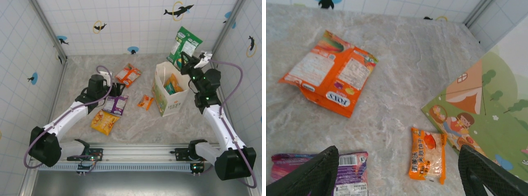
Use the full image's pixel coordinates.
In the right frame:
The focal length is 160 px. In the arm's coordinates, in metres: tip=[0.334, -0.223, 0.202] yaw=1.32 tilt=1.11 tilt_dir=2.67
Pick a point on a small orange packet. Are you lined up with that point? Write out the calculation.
Small orange packet: at (427, 154)
Going straight down, the gripper lands at: (350, 182)
Offset right in the image ≈ 0.137 m
Offset up in the image ≈ 0.054 m
Image right, in the arm's axes = (cos(yaw), sin(yaw)) = (cos(1.32), sin(1.32)) = (0.248, 0.969)
Image up, in the arm's axes = (-sin(yaw), cos(yaw)) = (-0.969, 0.248)
Move = offset right × image right + offset up × image up = 0.137 × (0.248, 0.969) + 0.054 × (-0.969, 0.248) = (-0.018, 0.146) m
Goal = tip + move = (0.334, -0.223) + (-0.018, 0.146) = (0.316, -0.077) m
Distance to move = √((-0.018)² + 0.146²) = 0.147 m
Lined up (within 0.02 m)? 0.147 ≥ 0.02, so no
